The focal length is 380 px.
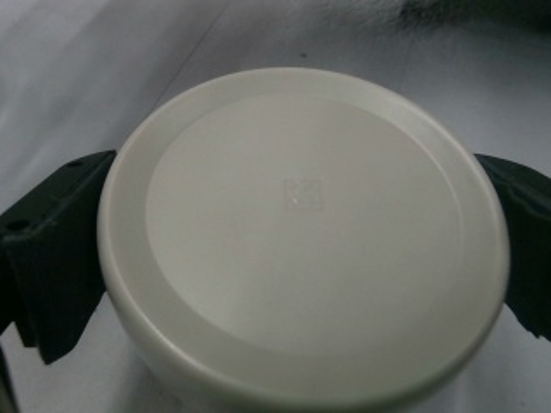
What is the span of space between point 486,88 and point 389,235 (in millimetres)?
130

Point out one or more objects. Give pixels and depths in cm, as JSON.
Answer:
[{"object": "lid", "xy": [303, 232], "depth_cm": 7.3}]

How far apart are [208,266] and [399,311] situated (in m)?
0.035

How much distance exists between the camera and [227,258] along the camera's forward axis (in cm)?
7.0

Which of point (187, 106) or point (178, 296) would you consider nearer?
point (178, 296)

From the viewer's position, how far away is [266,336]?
6.2 centimetres

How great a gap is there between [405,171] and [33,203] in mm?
75

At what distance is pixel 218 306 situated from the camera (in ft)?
0.213

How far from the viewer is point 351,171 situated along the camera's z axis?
8.1 centimetres

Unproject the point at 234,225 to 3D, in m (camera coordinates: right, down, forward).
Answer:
(-0.008, 0.004, 0.073)

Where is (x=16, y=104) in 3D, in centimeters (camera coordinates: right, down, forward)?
(-10.8, -4.2, 15.3)

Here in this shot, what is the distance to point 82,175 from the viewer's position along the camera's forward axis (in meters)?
0.078

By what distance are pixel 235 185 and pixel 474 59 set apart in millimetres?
154

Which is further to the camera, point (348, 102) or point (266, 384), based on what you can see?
point (348, 102)

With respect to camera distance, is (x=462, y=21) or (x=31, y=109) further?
(x=462, y=21)

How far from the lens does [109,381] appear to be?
0.104 metres

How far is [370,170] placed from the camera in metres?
0.081

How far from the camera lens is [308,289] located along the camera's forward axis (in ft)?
0.221
